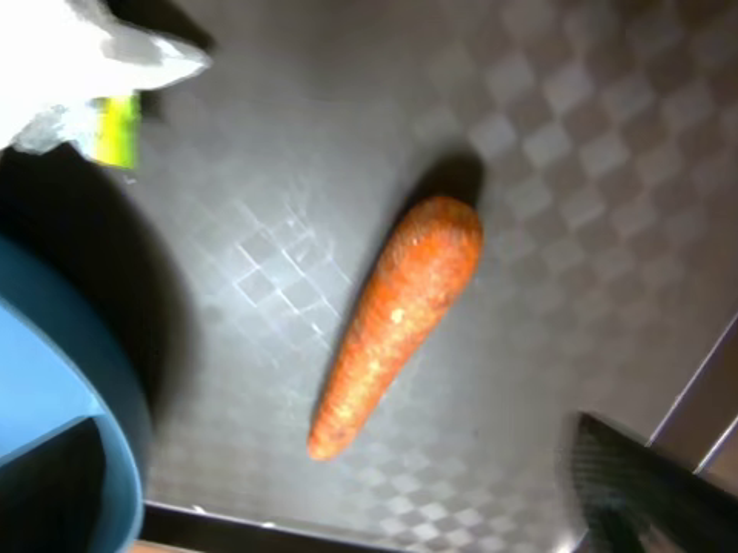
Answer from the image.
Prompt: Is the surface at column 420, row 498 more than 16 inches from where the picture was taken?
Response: no

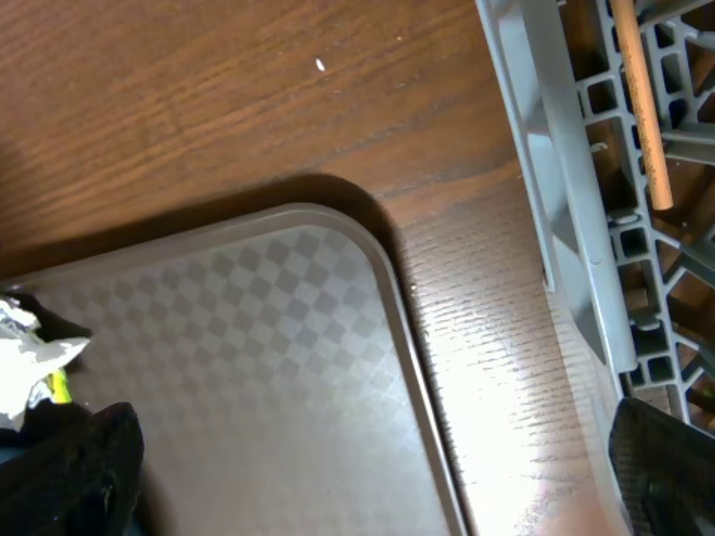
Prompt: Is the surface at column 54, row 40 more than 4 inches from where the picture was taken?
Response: yes

